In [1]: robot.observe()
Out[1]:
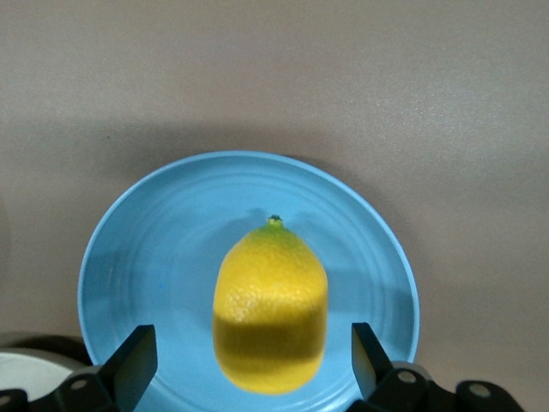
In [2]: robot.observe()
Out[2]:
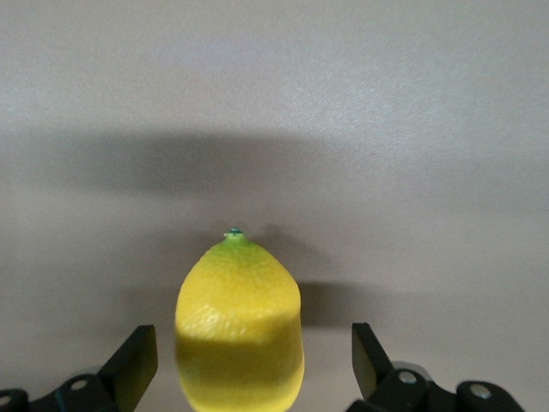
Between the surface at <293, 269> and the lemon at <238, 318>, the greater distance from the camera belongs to the surface at <293, 269>.
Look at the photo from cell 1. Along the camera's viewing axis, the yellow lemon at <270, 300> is 15 cm out.
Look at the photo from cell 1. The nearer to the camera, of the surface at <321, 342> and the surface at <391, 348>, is the surface at <321, 342>.
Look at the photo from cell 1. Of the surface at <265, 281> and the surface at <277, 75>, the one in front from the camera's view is the surface at <265, 281>.
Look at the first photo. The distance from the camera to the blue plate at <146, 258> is 20 cm.
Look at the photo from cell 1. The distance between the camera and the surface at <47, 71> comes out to 20 cm.
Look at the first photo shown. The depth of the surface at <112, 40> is 19 cm.
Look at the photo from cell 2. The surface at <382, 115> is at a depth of 16 cm.
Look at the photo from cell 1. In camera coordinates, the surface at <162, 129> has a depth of 20 cm.
